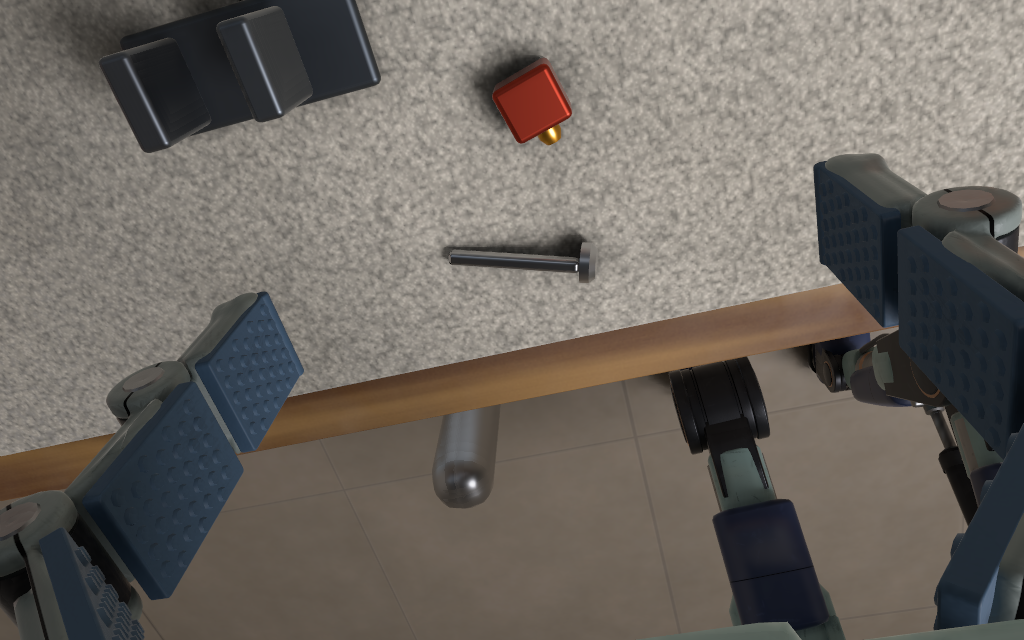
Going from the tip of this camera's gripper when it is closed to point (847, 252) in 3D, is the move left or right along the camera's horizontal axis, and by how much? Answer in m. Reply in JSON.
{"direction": "right", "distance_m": 0.063}

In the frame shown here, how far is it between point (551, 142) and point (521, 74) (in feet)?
0.12

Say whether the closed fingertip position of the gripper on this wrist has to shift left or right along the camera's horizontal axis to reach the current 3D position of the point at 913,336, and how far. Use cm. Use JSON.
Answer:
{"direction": "right", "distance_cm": 6.4}

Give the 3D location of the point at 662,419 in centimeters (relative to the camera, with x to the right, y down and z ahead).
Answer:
(28.4, 18.8, 135.6)

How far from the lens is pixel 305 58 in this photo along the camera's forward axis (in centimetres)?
34.4

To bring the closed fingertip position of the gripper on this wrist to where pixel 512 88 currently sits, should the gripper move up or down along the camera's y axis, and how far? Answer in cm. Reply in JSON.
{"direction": "up", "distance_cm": 9.8}

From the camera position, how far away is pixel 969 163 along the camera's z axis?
1.184ft

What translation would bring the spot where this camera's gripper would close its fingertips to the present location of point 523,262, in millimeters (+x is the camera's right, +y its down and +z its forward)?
(0, -22, 211)

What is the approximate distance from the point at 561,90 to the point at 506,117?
0.093ft

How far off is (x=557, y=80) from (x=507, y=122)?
3.0 centimetres

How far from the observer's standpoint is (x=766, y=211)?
37.7 cm

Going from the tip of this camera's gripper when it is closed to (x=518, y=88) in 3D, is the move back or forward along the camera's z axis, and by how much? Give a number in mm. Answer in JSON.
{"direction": "forward", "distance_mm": 161}

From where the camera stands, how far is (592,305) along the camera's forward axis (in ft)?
1.34

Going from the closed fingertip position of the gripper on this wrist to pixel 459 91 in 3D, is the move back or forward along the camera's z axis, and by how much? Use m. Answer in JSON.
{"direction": "forward", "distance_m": 0.184}

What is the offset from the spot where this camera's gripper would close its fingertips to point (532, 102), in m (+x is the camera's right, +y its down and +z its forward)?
(0.004, -0.092, 0.163)

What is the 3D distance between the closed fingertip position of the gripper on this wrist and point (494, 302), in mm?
239

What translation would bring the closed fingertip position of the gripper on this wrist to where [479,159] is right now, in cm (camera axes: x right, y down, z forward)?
(-2.2, -7.4, 20.0)

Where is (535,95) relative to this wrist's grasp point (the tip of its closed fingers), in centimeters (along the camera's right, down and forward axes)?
(0.5, -9.5, 16.2)

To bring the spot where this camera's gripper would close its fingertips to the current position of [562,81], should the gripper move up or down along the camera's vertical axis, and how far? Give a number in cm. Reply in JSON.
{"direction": "up", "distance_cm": 10.7}

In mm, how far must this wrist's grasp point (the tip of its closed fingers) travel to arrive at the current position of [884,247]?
74
